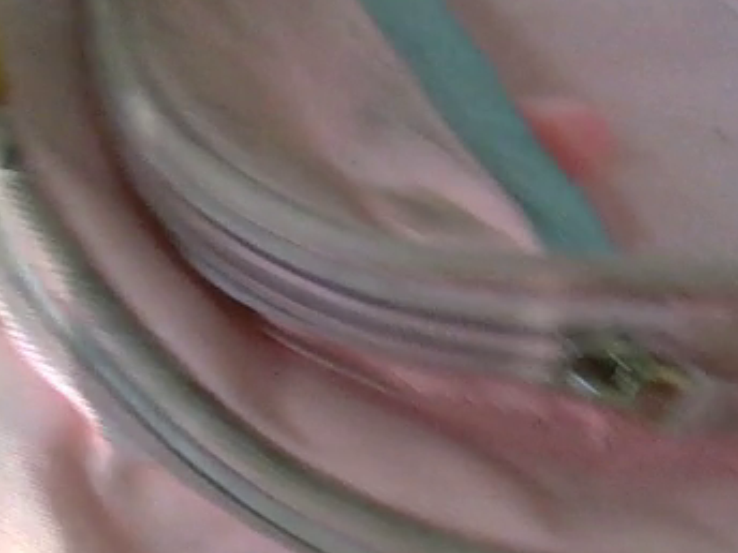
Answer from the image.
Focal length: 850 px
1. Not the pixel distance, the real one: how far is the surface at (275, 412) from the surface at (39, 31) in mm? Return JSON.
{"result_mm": 74}
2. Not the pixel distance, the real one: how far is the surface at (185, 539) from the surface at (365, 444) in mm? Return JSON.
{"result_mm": 26}
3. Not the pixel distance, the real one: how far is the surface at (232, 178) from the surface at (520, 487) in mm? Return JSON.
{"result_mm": 51}
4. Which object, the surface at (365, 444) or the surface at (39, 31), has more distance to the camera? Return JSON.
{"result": "surface at (39, 31)"}
